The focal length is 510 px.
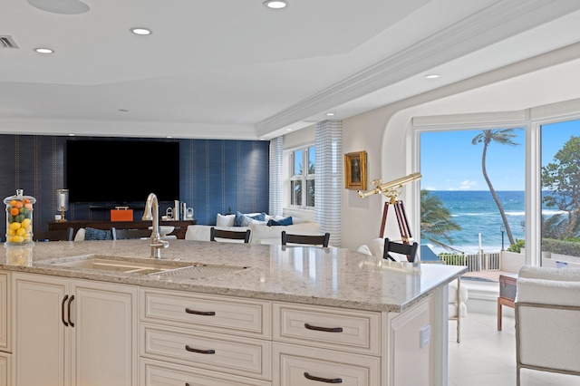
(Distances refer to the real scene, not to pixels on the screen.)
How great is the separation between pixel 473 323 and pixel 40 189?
8357 millimetres

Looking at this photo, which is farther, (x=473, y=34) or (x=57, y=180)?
(x=57, y=180)

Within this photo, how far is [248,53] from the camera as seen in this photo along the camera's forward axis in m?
3.49

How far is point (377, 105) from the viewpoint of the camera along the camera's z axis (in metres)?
5.95

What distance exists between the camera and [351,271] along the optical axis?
8.59 ft

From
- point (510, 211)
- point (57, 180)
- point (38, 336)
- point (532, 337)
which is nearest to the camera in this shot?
point (38, 336)

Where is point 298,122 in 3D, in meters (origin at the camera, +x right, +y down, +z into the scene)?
(0.13, -1.03, 7.47)

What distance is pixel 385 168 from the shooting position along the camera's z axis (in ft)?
20.5

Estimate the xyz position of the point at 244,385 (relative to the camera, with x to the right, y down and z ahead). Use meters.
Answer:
(-0.19, 0.81, 2.15)

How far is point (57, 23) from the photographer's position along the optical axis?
2852mm

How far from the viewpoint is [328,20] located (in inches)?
111

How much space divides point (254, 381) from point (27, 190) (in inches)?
363

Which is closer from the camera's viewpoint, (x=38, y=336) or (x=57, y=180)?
(x=38, y=336)

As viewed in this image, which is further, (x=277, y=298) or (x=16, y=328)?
(x=16, y=328)

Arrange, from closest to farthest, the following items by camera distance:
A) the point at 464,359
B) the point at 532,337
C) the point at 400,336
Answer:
the point at 400,336 < the point at 532,337 < the point at 464,359

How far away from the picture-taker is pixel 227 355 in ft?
7.16

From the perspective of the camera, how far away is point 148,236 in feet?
15.0

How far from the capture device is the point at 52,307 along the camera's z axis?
264 cm

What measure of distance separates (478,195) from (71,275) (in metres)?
5.09

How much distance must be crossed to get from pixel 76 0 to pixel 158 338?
1.68 meters

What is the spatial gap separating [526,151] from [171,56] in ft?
13.8

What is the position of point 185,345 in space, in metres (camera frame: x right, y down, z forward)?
(-0.47, 0.69, 2.29)

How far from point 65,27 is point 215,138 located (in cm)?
701
